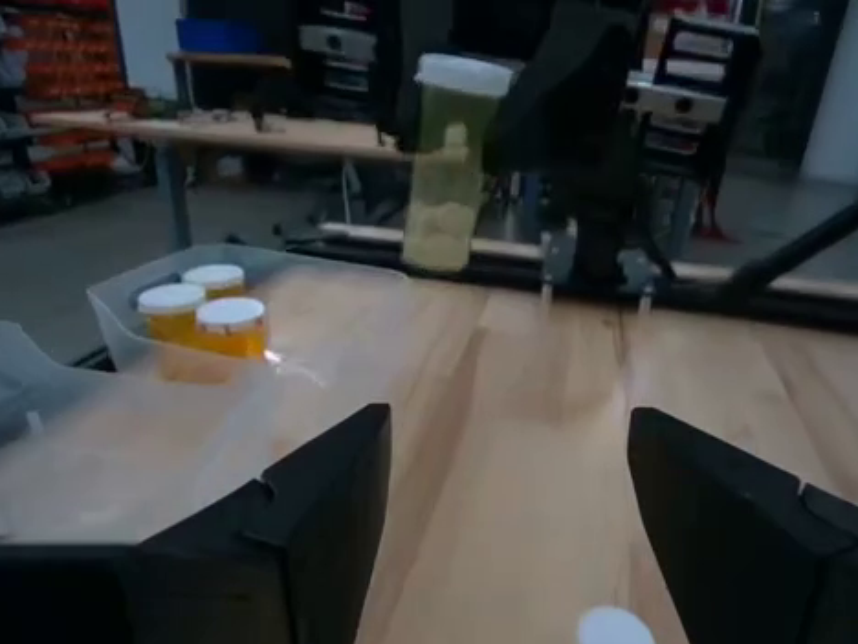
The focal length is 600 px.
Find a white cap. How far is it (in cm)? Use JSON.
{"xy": [171, 299], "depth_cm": 42.0}
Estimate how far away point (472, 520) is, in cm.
33.9
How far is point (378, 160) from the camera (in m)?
2.170
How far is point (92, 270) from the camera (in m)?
2.915
